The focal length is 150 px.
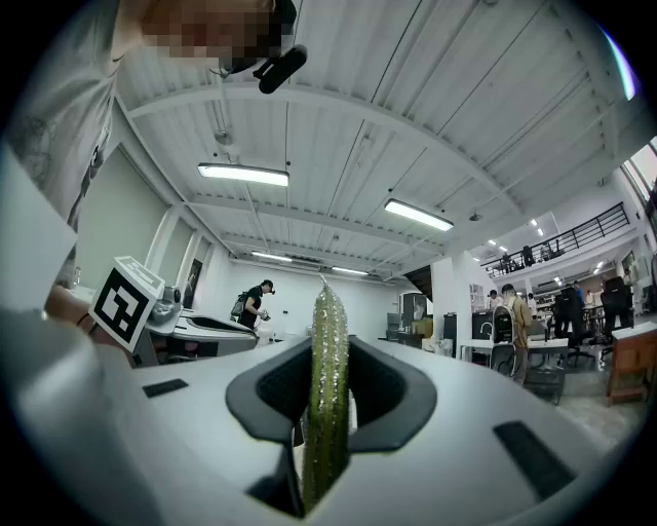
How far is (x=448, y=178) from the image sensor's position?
1.560 meters

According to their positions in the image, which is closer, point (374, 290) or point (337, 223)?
point (337, 223)

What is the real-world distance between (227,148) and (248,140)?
1.211ft

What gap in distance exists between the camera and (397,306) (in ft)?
17.895

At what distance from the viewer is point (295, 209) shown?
263.2cm

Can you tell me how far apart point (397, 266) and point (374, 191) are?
3187 millimetres

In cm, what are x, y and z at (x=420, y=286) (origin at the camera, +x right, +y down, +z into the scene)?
(277.4, 78.3, 452.7)

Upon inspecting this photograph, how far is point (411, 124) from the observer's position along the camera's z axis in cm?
100.9

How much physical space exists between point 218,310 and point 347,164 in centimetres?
522.6

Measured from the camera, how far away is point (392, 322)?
207.13 inches

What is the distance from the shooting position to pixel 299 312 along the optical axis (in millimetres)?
4894

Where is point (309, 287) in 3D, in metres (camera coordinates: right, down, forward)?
(-0.782, 0.864, 5.143)

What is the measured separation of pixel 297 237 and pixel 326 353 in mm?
3778

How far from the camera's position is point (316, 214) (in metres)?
2.699

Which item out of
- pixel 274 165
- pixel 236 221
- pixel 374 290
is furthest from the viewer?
pixel 374 290

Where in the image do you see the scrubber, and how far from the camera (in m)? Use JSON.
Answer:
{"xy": [326, 390], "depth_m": 0.060}

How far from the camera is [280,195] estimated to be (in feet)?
7.638

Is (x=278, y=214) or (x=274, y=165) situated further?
(x=278, y=214)
